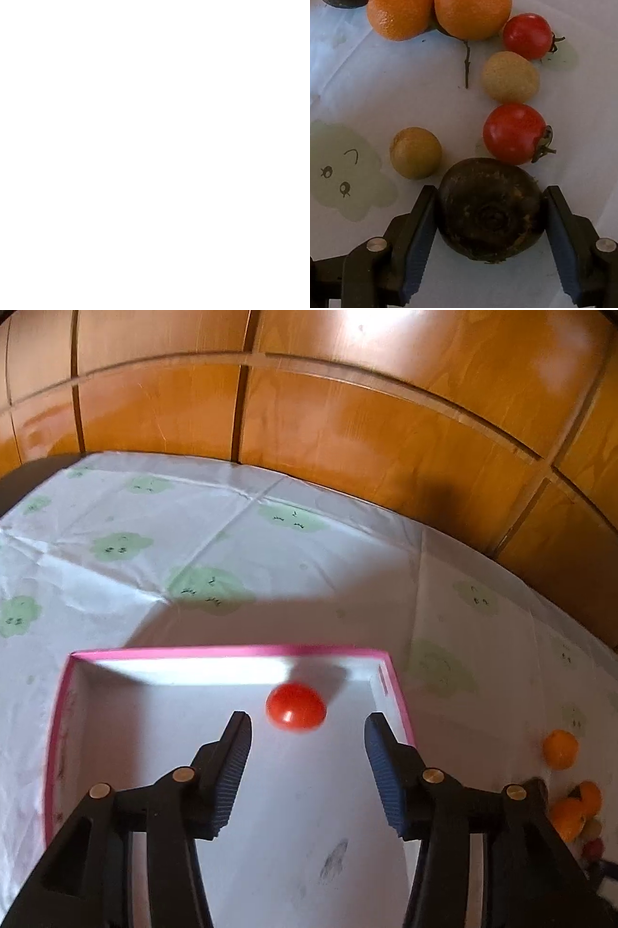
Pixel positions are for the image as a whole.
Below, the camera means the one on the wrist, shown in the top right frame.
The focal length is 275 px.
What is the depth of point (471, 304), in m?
0.103
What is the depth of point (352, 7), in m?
0.156
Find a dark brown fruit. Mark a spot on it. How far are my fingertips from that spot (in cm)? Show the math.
Where the fingertips would meet: at (492, 194), depth ≈ 12.9 cm
Dark brown fruit: at (491, 210), depth ≈ 9.8 cm
Ahead = object depth − fingertip depth = 9.8 − 12.9 = -3.1 cm
Right of the fingertips ≈ -0.1 cm
Down from the fingertips ≈ -0.3 cm
Total distance = √(ahead² + right² + down²) = √((-3.1)² + (-0.1)² + (-0.3)²) = 3.1 cm
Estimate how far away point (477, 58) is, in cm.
14.6
